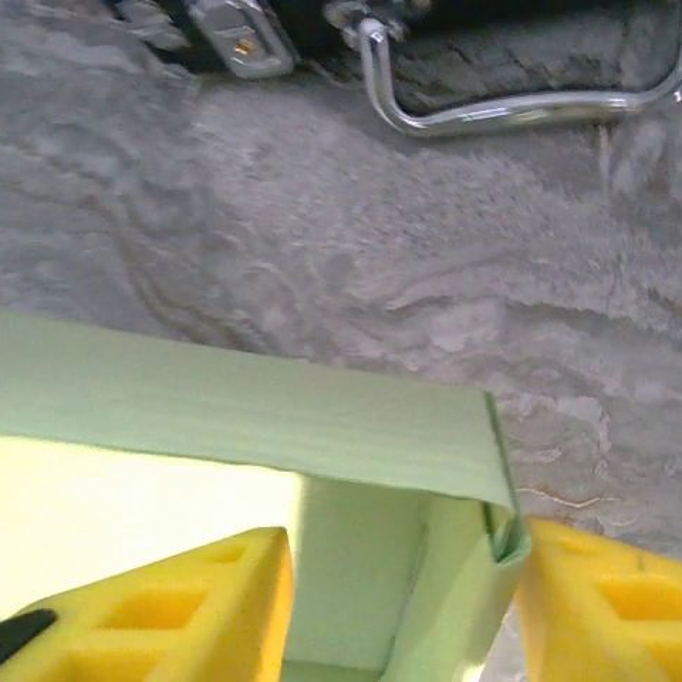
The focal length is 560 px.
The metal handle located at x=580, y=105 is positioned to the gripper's right.
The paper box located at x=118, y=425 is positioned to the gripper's left.
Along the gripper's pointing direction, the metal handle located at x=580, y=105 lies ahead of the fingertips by 0.117 m.
